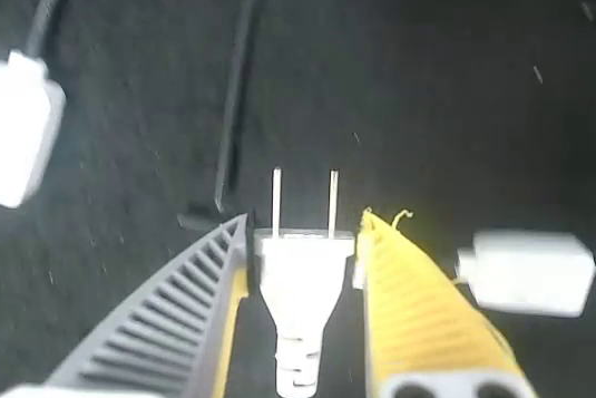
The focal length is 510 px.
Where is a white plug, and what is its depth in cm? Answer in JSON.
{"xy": [18, 106], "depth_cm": 18.8}
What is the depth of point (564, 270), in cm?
21.3
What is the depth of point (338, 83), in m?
0.207
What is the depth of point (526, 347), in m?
0.255
